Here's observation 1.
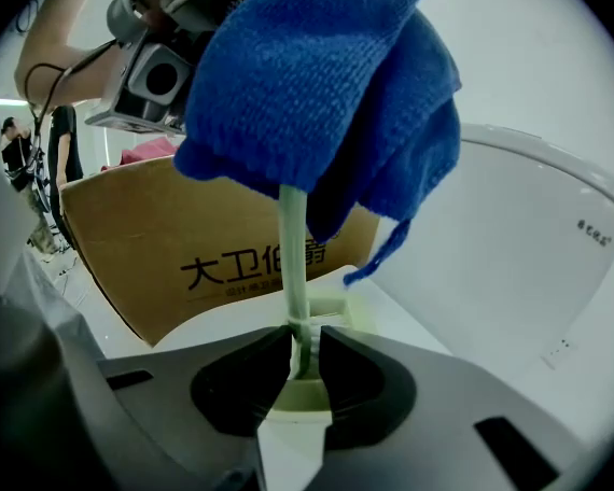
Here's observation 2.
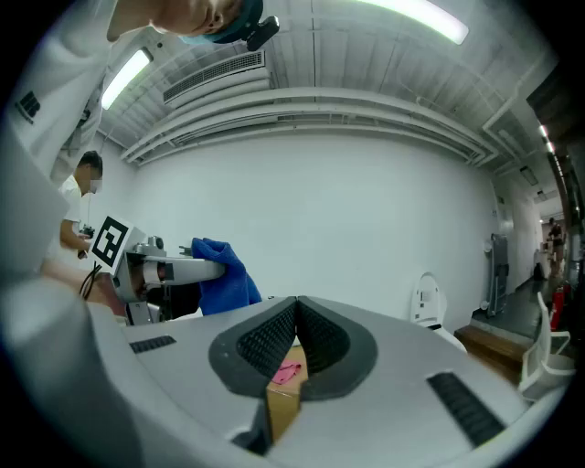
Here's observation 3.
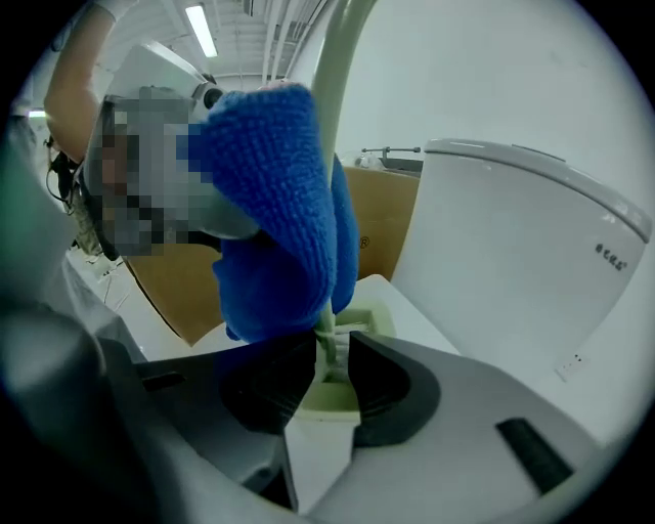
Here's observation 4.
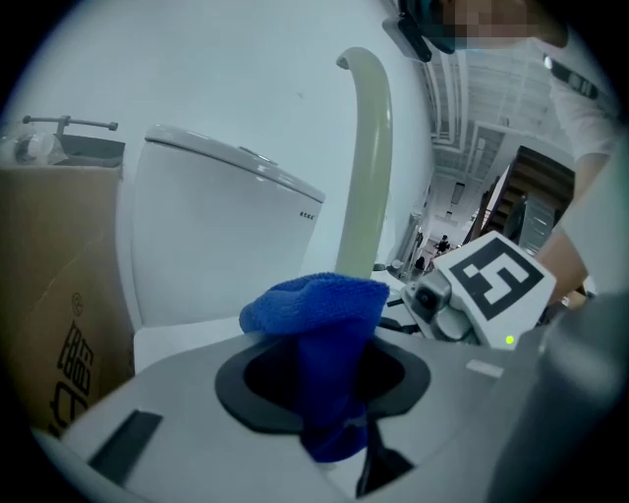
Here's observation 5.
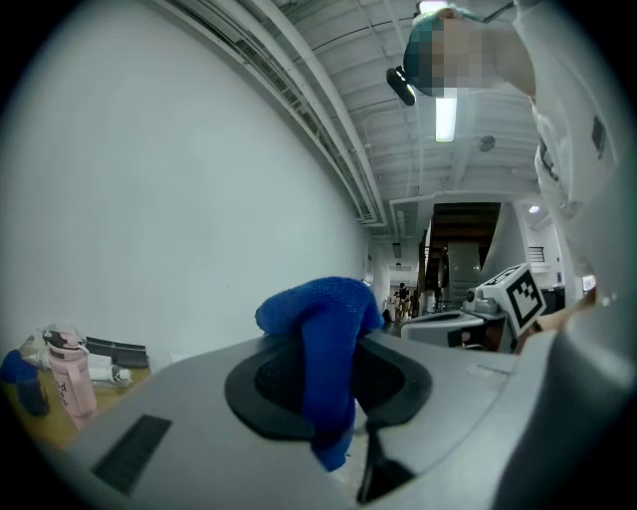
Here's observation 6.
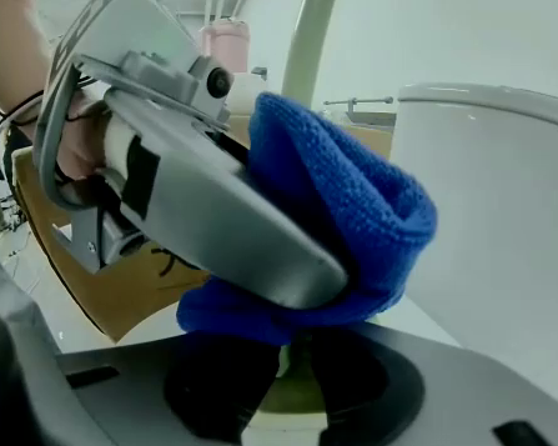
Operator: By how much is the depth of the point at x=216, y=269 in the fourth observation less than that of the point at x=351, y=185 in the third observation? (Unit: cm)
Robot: 9.3 cm
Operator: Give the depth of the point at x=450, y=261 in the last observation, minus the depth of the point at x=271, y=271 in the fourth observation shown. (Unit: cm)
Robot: -13.6 cm
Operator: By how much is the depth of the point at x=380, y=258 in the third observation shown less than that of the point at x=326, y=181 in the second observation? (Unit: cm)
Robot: 81.7 cm
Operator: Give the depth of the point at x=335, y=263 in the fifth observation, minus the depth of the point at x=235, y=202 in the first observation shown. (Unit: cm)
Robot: 169.5 cm
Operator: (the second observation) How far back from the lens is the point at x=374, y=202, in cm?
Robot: 123.1 cm
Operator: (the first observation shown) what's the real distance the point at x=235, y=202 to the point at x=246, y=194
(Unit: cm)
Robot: 2.7 cm
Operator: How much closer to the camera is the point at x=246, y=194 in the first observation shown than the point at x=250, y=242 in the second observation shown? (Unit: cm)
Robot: 101.6 cm
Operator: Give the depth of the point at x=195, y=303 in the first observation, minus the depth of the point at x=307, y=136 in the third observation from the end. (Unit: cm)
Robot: -12.9 cm
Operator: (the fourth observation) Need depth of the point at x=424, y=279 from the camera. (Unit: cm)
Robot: 10.1 cm
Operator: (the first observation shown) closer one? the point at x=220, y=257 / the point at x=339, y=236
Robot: the point at x=220, y=257
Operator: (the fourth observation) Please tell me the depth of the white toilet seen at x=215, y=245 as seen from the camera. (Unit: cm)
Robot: 22.7 cm
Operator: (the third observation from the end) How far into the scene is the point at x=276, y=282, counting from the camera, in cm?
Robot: 36.4 cm
